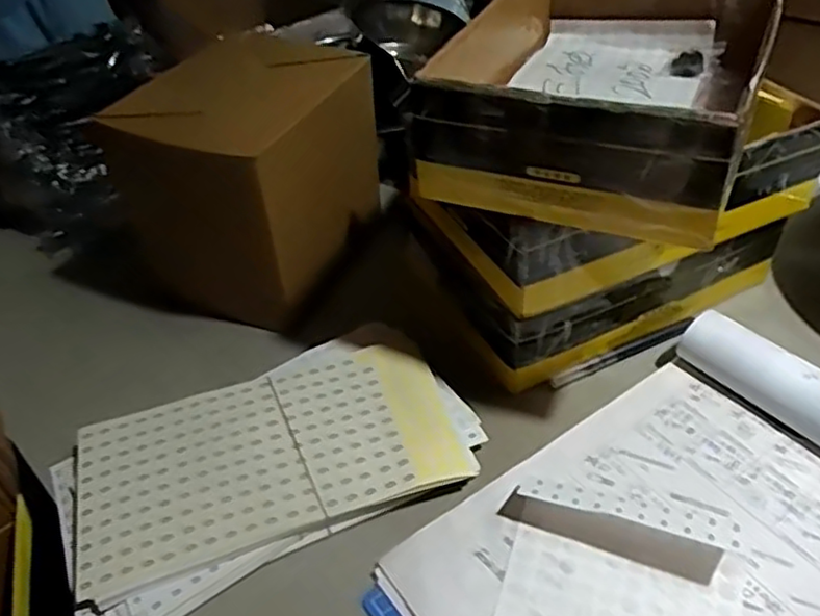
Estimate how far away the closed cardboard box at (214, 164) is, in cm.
56.6
